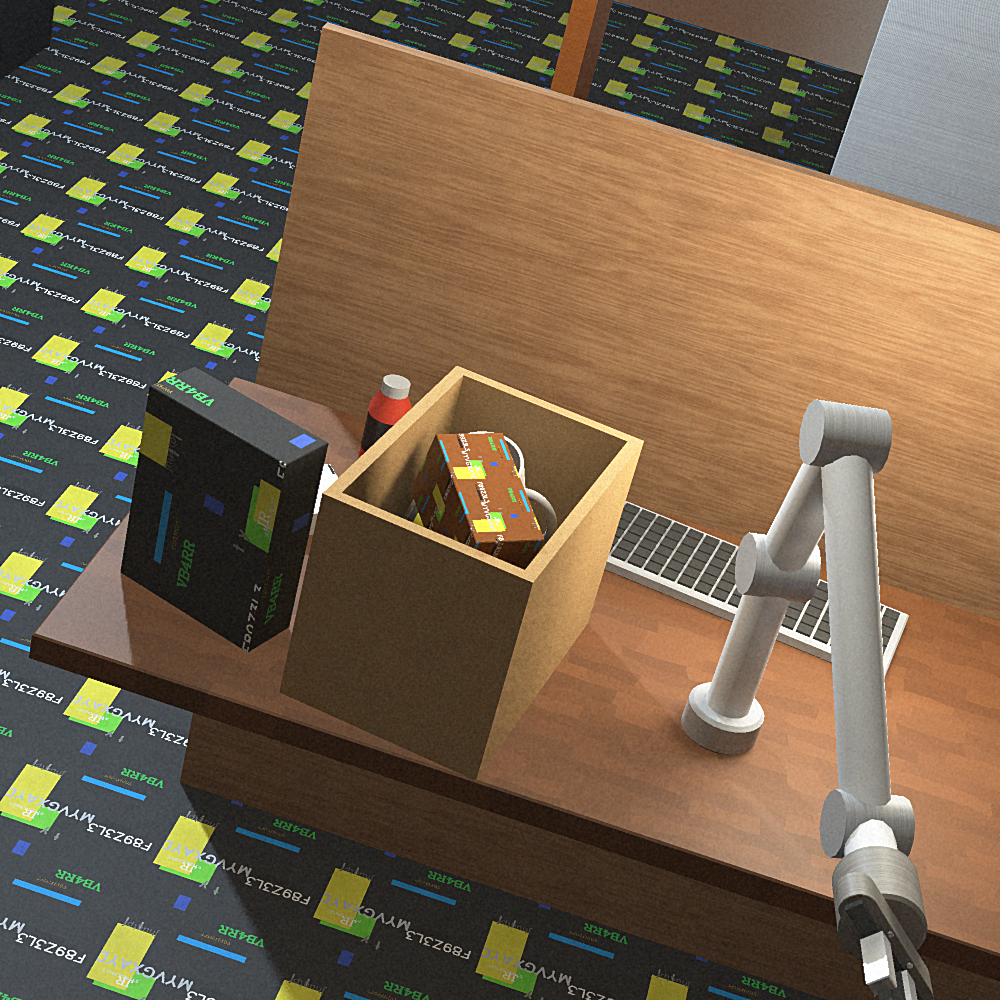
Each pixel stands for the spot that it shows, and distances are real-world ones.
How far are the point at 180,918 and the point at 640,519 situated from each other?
855 mm

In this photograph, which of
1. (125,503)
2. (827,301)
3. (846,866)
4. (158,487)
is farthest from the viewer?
(125,503)

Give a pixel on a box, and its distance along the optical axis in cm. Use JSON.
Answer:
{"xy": [477, 497], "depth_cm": 176.5}

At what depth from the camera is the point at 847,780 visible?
1708 mm

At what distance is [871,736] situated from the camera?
170.3 cm

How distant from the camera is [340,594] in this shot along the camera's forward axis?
5.878 feet

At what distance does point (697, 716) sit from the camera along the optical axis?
193.0cm

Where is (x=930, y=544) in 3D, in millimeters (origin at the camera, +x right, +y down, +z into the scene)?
(506, 52, 2399)

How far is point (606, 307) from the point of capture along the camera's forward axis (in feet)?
7.70

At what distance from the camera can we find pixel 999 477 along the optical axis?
233.9 centimetres

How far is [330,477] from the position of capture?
2141mm

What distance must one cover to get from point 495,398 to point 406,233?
1.441 feet

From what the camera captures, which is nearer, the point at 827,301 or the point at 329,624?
the point at 329,624

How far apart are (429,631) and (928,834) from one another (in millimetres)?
521

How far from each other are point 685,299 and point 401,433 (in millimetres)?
569

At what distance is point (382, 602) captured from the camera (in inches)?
70.00

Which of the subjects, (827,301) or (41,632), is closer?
(41,632)

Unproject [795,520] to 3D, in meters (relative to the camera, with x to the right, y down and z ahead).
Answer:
(0.260, 0.018, 1.796)
